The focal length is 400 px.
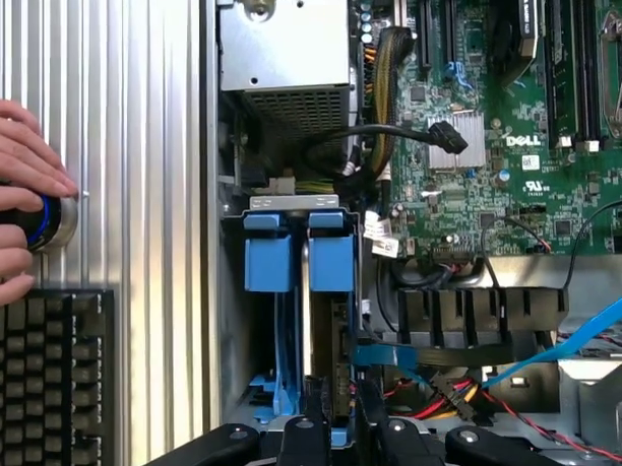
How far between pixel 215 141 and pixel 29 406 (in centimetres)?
30.8

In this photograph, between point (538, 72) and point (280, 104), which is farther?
point (538, 72)

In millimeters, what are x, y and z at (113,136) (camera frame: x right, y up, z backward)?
(-189, 92, -381)

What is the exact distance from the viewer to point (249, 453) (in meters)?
0.090

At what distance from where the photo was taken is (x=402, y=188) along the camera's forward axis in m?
0.331

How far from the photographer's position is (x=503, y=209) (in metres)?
0.324

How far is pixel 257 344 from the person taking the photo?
25.2cm

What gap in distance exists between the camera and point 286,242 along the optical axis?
0.652ft

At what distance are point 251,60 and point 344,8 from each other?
51 millimetres

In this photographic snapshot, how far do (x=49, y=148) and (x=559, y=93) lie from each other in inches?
16.93

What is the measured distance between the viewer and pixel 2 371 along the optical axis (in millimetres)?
340

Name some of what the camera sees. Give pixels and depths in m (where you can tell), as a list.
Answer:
- knob (45, 221): 0.349 m
- blue cable (568, 343)
- keyboard (45, 383): 0.335 m

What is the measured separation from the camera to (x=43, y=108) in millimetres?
388

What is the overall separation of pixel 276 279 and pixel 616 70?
0.327 meters

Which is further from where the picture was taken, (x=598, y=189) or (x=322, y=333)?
(x=598, y=189)

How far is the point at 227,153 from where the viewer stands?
21.0 centimetres

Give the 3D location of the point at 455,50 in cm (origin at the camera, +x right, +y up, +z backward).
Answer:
(11.8, 14.9, -32.8)

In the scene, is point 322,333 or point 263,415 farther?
point 263,415
